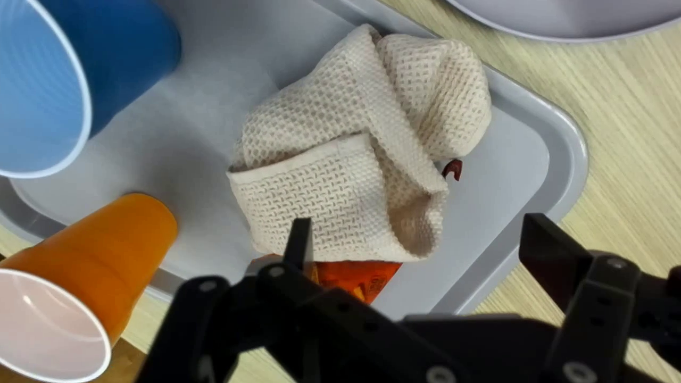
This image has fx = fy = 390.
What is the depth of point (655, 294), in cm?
11.0
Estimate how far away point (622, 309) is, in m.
0.086
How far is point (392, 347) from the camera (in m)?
0.076
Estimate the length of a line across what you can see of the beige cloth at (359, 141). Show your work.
Actual size ≈ 13.7 cm
Edges: (338, 260), (379, 35)
Apparent size = √((379 − 338)² + (260 − 35)²) = 229 px
